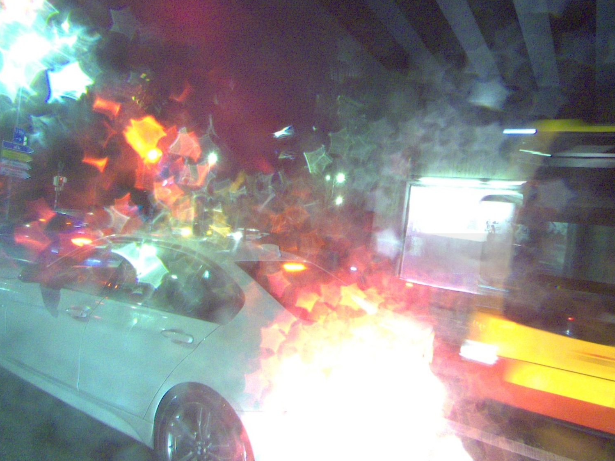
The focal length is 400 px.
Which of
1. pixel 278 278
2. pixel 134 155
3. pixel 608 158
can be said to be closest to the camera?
pixel 278 278

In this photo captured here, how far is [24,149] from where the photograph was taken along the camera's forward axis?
78.6 ft

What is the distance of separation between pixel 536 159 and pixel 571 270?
1.05 meters

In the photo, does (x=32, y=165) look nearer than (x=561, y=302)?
No

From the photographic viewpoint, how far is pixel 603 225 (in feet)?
11.8

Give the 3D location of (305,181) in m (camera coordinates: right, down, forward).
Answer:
(-0.26, -4.40, 37.93)

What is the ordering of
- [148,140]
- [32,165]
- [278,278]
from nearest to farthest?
[278,278], [32,165], [148,140]

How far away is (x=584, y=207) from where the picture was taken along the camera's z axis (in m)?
3.65

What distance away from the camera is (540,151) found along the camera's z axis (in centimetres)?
396

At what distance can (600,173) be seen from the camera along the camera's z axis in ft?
12.0

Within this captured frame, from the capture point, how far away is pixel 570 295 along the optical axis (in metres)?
3.70

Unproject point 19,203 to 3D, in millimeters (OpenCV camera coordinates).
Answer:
(-31740, -2911, 42974)

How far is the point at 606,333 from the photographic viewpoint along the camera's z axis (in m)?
3.56

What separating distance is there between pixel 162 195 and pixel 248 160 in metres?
16.7

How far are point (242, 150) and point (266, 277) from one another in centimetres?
2687

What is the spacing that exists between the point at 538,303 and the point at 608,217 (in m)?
0.89

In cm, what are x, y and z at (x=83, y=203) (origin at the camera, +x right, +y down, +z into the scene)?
(-2706, -319, 4749)

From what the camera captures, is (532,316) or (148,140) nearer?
(532,316)

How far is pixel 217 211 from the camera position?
2793 inches

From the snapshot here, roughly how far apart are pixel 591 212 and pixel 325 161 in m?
34.4

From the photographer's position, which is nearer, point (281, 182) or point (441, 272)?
point (441, 272)

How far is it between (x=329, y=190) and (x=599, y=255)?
3201cm

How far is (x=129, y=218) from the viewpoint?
54692 mm
